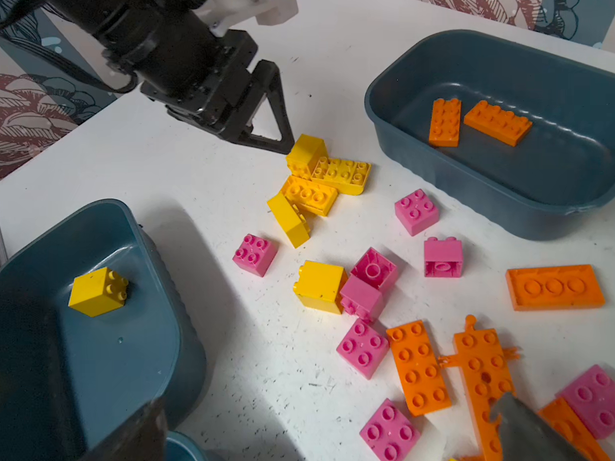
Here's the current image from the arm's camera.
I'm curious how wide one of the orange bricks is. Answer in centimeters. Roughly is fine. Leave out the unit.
3

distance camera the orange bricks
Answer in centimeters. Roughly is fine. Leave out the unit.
26

